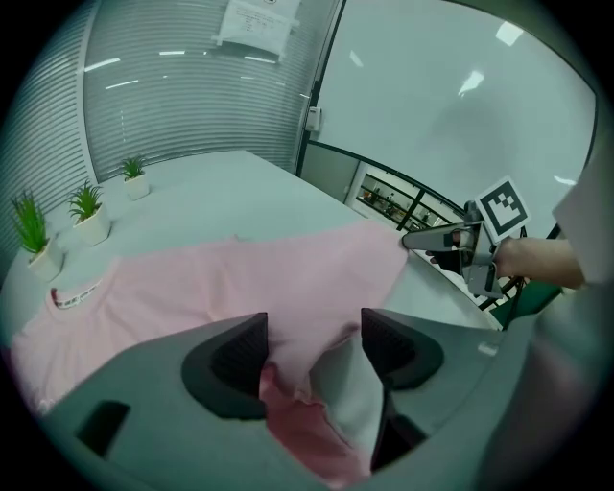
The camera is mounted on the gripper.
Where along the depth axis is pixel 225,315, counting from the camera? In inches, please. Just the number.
3.8
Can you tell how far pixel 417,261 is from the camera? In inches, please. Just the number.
8.8
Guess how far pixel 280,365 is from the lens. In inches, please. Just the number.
3.4
